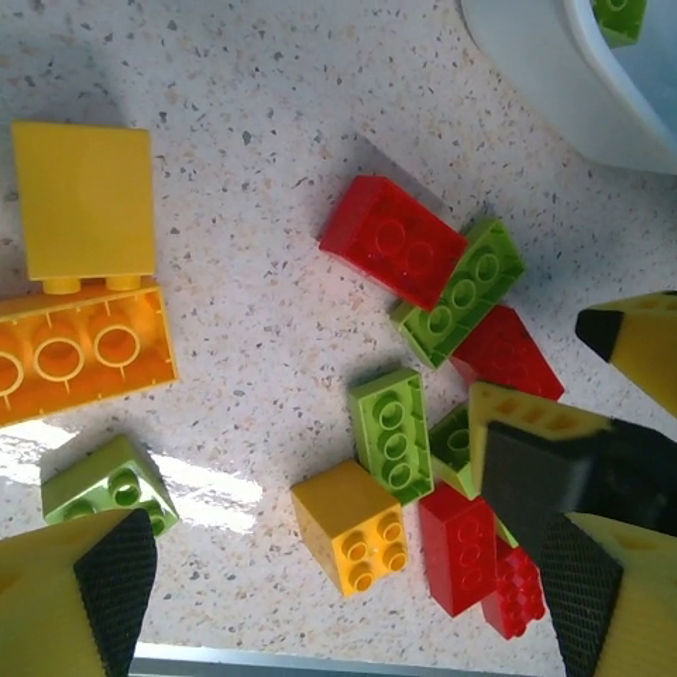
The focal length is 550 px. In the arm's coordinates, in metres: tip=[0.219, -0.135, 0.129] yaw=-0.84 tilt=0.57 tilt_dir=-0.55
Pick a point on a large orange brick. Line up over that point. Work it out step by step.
Large orange brick: at (44, 360)
Going straight down, the gripper lands at: (170, 343)
Error right in the picture ≈ -0.040 m
Error up in the picture ≈ 0.008 m, ignoring height (the point only appears below the landing spot because of the viewpoint)
Picture right, in the arm's axes = (cos(yaw), sin(yaw)) = (cos(-0.84), sin(-0.84)) = (0.667, -0.745)
Picture up, in the arm's axes = (-sin(yaw), cos(yaw)) = (0.745, 0.667)
Move = error right * picture right + error up * picture up = -0.040 * (0.667, -0.745) + 0.008 * (0.745, 0.667) = (-0.021, 0.035) m
Goal = tip + move = (0.219, -0.135) + (-0.021, 0.035) = (0.198, -0.100) m
Distance to move = sqrt((-0.021)^2 + 0.035^2) = 0.041 m
Lined up to begin with (within 0.02 m)? 0.041 >= 0.02, so no
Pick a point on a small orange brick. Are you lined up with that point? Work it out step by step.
Small orange brick: at (351, 525)
Going straight down, the gripper lands at: (170, 343)
Error right in the picture ≈ 0.051 m
Error up in the picture ≈ -0.071 m
Picture right, in the arm's axes = (cos(yaw), sin(yaw)) = (cos(-0.84), sin(-0.84)) = (0.667, -0.745)
Picture up, in the arm's axes = (-sin(yaw), cos(yaw)) = (0.745, 0.667)
Move = error right * picture right + error up * picture up = 0.051 * (0.667, -0.745) + (-0.071) * (0.745, 0.667) = (-0.019, -0.085) m
Goal = tip + move = (0.219, -0.135) + (-0.019, -0.085) = (0.200, -0.220) m
Distance to move = sqrt((-0.019)^2 + (-0.085)^2) = 0.087 m
Lined up (within 0.02 m)? 0.087 >= 0.02, so no
